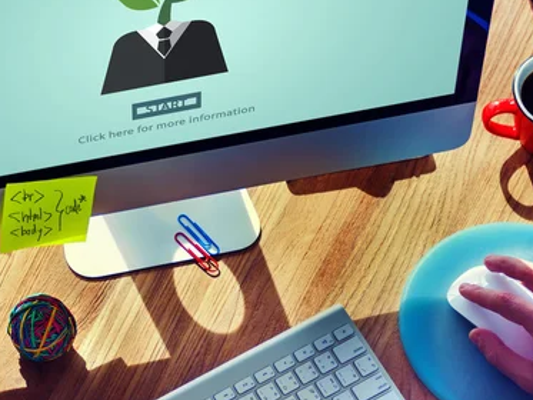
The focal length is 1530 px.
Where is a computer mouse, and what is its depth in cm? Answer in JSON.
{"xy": [490, 317], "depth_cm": 127.9}
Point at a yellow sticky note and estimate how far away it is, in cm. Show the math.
Location: (46, 212)
Opposite edges: (2, 229), (93, 195)
Apparent size = √((93 − 2)² + (229 − 195)²) = 97 px
True size ≈ 7.6 cm
Depth = focal length × true size ÷ apparent size = 1530 × 7.6 ÷ 97 = 119.9 cm
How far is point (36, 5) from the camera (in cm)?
109.2
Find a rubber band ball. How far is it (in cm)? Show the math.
Location: (42, 327)
Opposite edges: (16, 306), (67, 350)
Apparent size = √((67 − 16)² + (350 − 306)²) = 67 px
True size ≈ 5.5 cm
Depth = focal length × true size ÷ apparent size = 1530 × 5.5 ÷ 67 = 125.6 cm
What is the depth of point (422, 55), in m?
1.189
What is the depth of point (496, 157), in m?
1.358
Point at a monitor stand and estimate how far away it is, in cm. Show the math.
Location: (159, 235)
Opposite edges: (66, 256), (256, 212)
Apparent size = √((256 − 66)² + (256 − 212)²) = 195 px
True size ≈ 16.9 cm
Depth = focal length × true size ÷ apparent size = 1530 × 16.9 ÷ 195 = 132.6 cm
